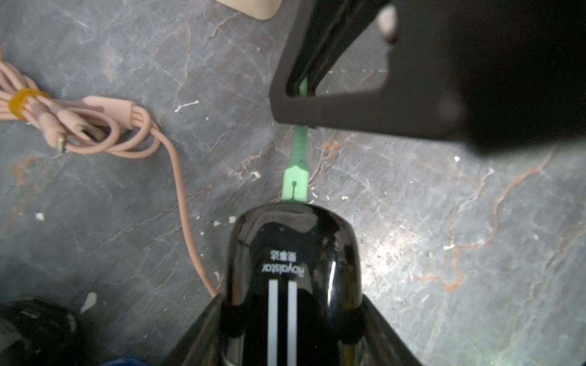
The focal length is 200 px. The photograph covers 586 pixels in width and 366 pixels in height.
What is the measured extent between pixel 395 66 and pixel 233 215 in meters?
0.103

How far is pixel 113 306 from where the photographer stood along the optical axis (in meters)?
0.113

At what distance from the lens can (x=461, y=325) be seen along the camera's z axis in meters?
0.116

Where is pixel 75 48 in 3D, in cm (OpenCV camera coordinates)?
(-13.3, -7.9, 12.6)

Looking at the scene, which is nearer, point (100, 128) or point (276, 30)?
point (100, 128)

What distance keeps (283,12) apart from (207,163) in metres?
0.103

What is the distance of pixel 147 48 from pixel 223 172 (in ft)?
0.291

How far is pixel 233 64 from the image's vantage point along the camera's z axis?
5.01 inches

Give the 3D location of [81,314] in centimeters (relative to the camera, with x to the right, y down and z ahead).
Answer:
(-11.6, 6.7, 11.3)

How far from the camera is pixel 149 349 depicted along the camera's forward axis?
112 mm

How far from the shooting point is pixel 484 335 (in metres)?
0.116

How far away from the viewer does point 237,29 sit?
0.424 ft

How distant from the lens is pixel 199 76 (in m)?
0.126

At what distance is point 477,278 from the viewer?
0.119m

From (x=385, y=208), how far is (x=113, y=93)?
0.580 feet
